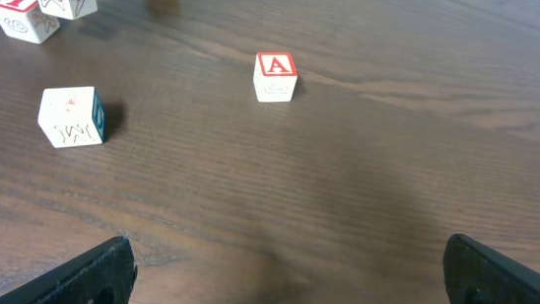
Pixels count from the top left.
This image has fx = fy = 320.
The surface at (x=203, y=37) is how far from the camera? Answer: Approximately 31.5 cm.
What's the as-the-crow-flies distance from the surface at (x=203, y=37) to the surface at (x=16, y=204)? Answer: The distance is about 20.5 cm.
Work out how far the surface at (x=305, y=94) is from the surface at (x=50, y=247). Answer: Close to 21.8 cm.
So how far is the surface at (x=210, y=178) from the surface at (x=380, y=78)? Answer: Around 20.4 cm, point to point.
From the camera's point of view, is the surface at (x=210, y=178) or the surface at (x=380, y=78) farther away? Answer: The surface at (x=380, y=78) is farther.
Tell me how far into the scene the surface at (x=16, y=204) sits, measured from the camera. Answer: The camera is 20.1 cm from the surface at (x=16, y=204).
